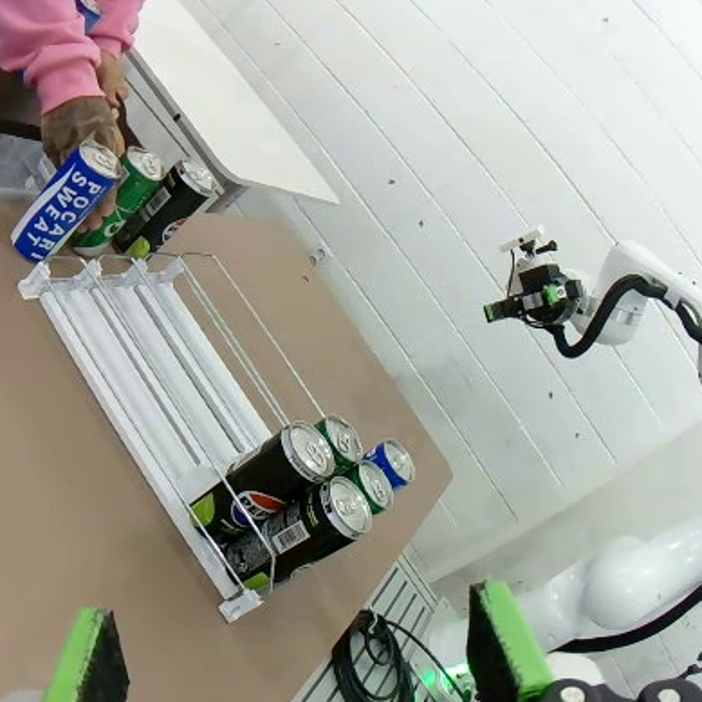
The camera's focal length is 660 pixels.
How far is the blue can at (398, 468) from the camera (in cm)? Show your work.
Actual size ≈ 4.9 cm
Edges: (378, 446), (409, 481)
Apparent size = √((409 − 378)² + (481 − 446)²) = 47 px
Depth = focal length × actual size ÷ apparent size = 660 × 4.9 ÷ 47 = 68.8 cm
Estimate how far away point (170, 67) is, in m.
1.331
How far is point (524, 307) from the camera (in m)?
0.930
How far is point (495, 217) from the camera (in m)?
1.983
